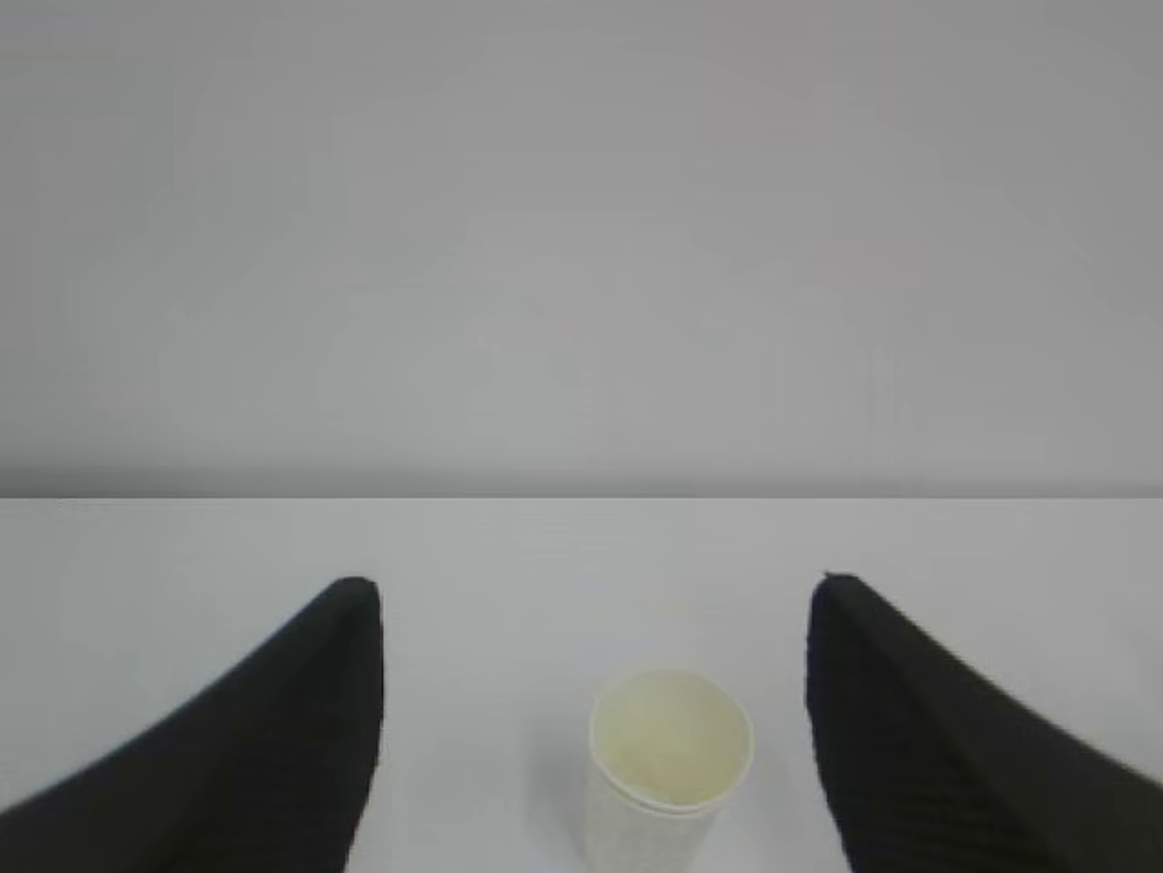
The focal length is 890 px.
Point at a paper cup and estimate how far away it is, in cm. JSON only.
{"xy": [673, 744], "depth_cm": 42.5}
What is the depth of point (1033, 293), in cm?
61.8
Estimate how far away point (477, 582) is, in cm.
55.8
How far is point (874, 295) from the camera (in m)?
0.60
